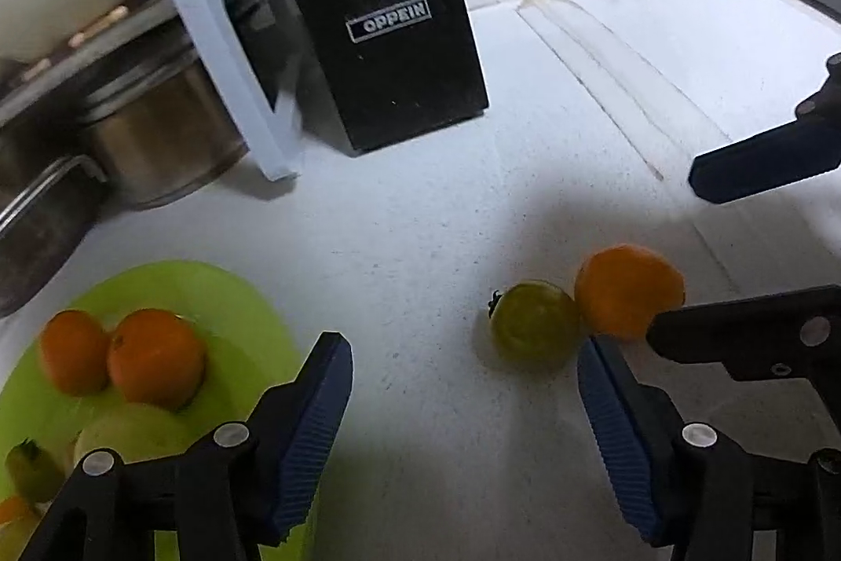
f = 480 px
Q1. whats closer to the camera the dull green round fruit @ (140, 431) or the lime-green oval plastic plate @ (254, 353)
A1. The dull green round fruit is closer.

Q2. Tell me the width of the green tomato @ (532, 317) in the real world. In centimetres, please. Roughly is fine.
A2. 3 cm wide.

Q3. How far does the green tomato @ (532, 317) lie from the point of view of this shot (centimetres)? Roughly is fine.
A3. Around 14 cm.

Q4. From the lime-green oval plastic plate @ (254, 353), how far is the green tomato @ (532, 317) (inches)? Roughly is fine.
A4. Around 4 in.

